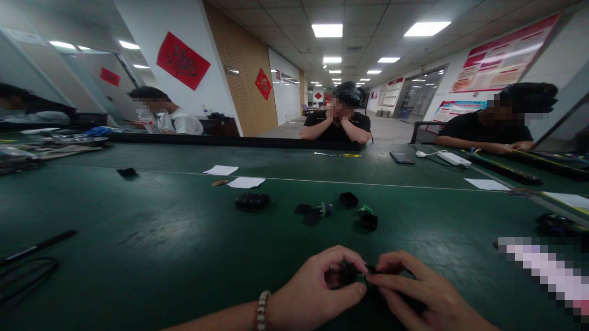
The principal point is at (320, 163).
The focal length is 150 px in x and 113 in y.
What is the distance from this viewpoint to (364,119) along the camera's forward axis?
1044 millimetres

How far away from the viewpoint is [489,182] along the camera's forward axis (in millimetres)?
542

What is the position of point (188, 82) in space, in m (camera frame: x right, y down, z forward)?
(-2.040, -1.649, 2.283)

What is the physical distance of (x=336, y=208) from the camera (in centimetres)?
39.4

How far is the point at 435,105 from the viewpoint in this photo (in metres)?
4.164

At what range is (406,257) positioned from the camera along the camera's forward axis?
21.2 cm

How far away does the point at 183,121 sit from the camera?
4.311 feet

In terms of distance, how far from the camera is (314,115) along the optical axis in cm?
103.9

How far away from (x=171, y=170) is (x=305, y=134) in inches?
26.60

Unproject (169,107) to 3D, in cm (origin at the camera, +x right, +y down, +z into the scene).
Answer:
(-135.5, -65.7, 132.5)

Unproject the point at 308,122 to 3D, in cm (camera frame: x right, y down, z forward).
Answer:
(-8.1, -38.0, 105.9)

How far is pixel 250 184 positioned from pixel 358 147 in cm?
65.5

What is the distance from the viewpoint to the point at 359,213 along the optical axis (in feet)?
1.245

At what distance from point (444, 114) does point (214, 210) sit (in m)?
5.125

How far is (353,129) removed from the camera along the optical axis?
0.939 meters

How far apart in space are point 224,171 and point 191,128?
4.047ft

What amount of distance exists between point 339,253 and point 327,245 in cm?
9.4

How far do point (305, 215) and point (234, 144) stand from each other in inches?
28.44
